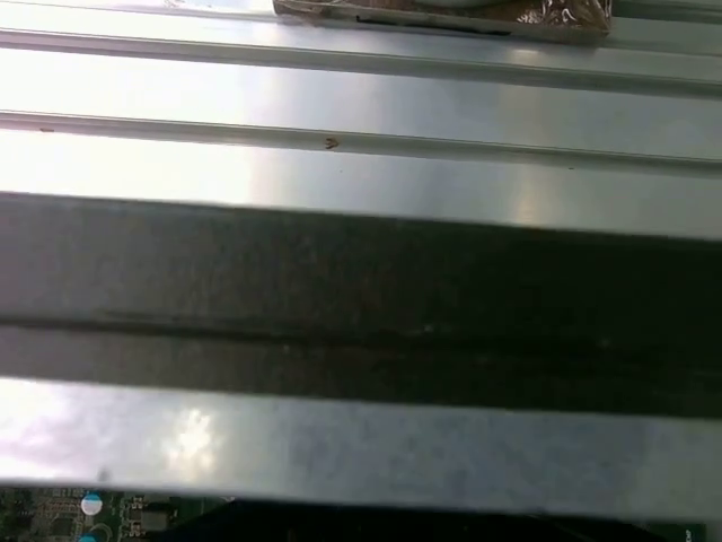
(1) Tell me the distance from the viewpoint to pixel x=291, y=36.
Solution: Roughly 0.215 metres.
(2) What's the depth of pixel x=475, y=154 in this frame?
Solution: Roughly 0.217 metres.
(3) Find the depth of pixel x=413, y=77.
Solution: Roughly 0.216 metres.
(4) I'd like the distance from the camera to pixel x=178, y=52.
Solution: Roughly 0.215 metres.
